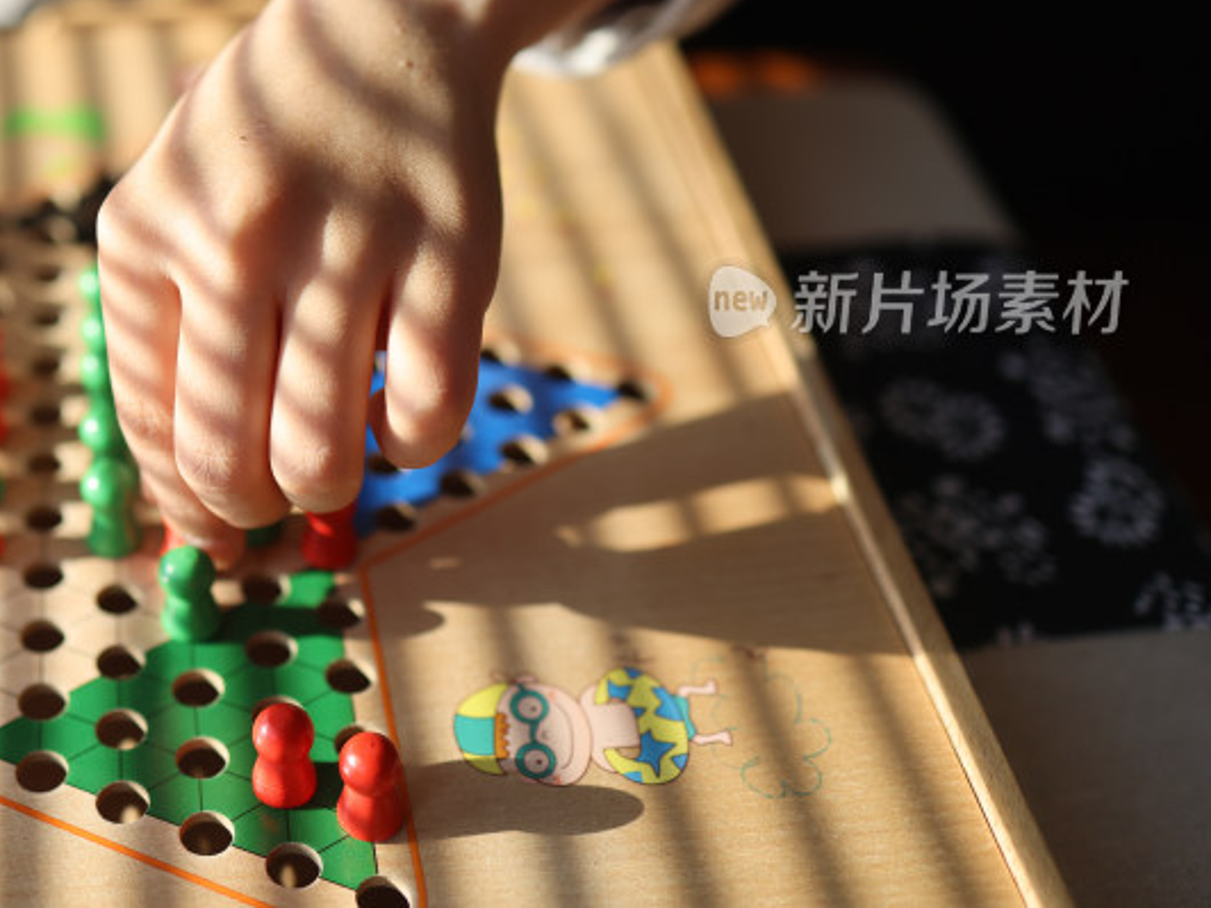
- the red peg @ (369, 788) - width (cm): 1.0
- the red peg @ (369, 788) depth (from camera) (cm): 37.1
